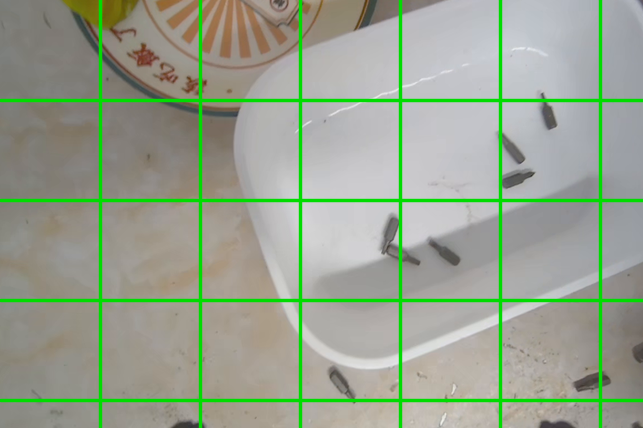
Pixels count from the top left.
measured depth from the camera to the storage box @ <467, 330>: 19.8 centimetres
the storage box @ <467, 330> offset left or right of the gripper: 5.8 centimetres to the right
